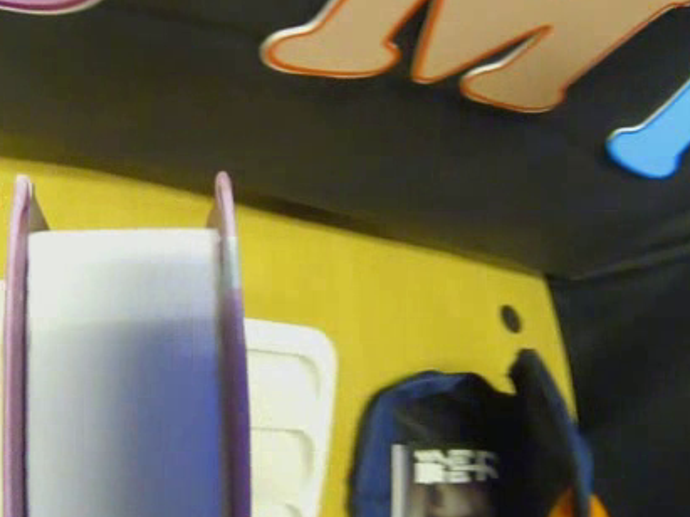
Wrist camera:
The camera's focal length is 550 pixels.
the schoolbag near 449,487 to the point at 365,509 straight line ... 10.0 centimetres
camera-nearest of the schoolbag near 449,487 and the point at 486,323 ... the schoolbag near 449,487
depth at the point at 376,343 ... 75.5 centimetres
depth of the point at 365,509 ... 55.7 centimetres
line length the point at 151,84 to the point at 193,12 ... 9.9 centimetres
